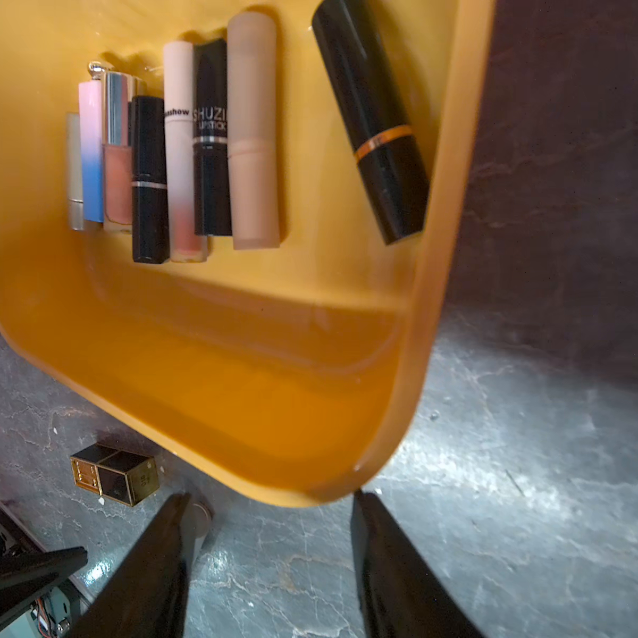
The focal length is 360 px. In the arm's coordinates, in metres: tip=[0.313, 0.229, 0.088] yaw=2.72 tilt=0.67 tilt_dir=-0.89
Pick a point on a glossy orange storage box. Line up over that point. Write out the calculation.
Glossy orange storage box: at (262, 431)
Going straight down, the gripper lands at: (291, 493)
Offset right in the picture ≈ -0.026 m
Offset up in the picture ≈ 0.000 m
Picture right, in the arm's axes = (cos(yaw), sin(yaw)) = (cos(2.72), sin(2.72)) = (-0.912, 0.409)
Picture up, in the arm's axes = (-sin(yaw), cos(yaw)) = (-0.409, -0.912)
Move = offset right * picture right + offset up * picture up = -0.026 * (-0.912, 0.409) + 0.000 * (-0.409, -0.912) = (0.024, -0.011) m
Target = tip + move = (0.313, 0.229) + (0.024, -0.011) = (0.337, 0.218) m
Length of the move = sqrt(0.024^2 + (-0.011)^2) = 0.026 m
Lined up already (within 0.02 m)? 0.026 >= 0.02, so no
